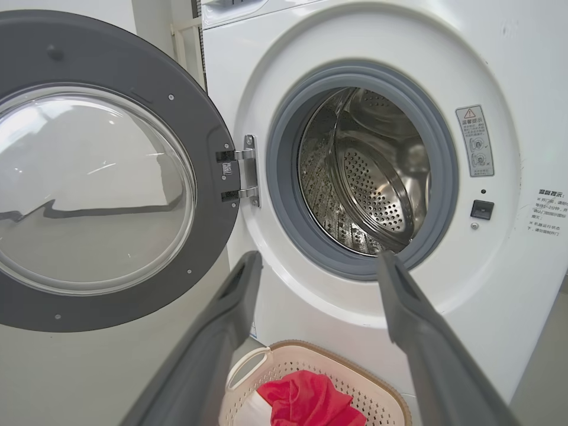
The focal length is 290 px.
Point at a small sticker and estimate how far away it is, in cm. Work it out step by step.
Position in the image: (545, 220)
Edges: (542, 235), (555, 191)
Size in pixels = √((555 − 542)² + (235 − 191)²) = 46 px
Physical size ≈ 4.8 cm
Distance from the camera = focal length × physical size ÷ size in pixels = 290 × 4.8 ÷ 46 = 30.3 cm
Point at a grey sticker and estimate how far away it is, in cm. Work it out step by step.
Position in the image: (471, 120)
Edges: (468, 107), (484, 175)
Size in pixels = √((484 − 468)² + (175 − 107)²) = 70 px
Physical size ≈ 8.1 cm
Distance from the camera = focal length × physical size ÷ size in pixels = 290 × 8.1 ÷ 70 = 33.6 cm
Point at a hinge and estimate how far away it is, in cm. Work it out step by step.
Position in the image: (245, 155)
Edges: (244, 137), (248, 197)
Size in pixels = √((248 − 244)² + (197 − 137)²) = 60 px
Physical size ≈ 11.6 cm
Distance from the camera = focal length × physical size ÷ size in pixels = 290 × 11.6 ÷ 60 = 56.1 cm
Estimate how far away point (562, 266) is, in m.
0.308
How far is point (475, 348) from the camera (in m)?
0.396
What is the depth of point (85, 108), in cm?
38.4
